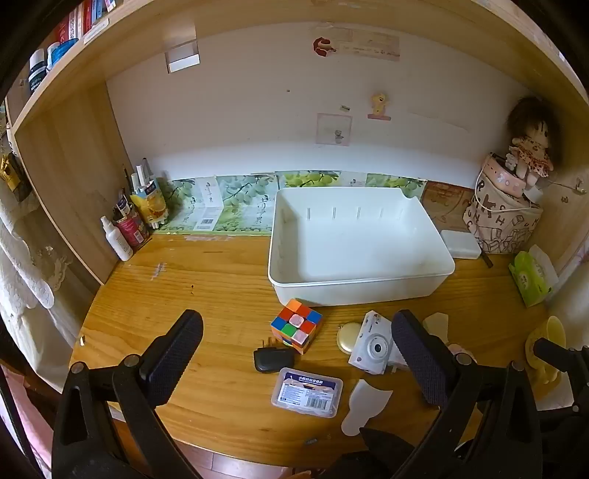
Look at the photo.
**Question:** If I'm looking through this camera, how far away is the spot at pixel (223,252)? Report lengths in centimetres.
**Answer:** 47.5 centimetres

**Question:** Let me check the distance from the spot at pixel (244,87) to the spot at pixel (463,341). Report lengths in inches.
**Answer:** 25.2 inches

